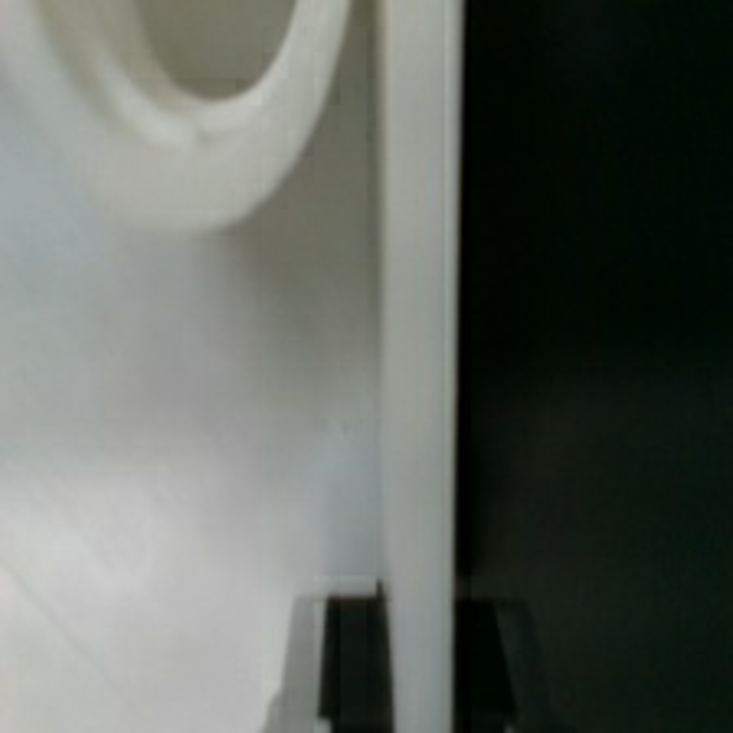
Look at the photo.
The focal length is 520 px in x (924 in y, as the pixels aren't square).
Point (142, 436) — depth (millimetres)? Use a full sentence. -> The range from the camera to point (142, 436) is 81 mm.
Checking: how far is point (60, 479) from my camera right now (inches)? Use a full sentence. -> Point (60, 479) sits 3.0 in from the camera.
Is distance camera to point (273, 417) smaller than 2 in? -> nope
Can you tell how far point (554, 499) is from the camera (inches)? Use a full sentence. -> The estimated depth of point (554, 499) from the camera is 2.9 in.
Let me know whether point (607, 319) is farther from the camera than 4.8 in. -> nope
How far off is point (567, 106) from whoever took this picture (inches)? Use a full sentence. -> From the lens, point (567, 106) is about 3.0 in away.
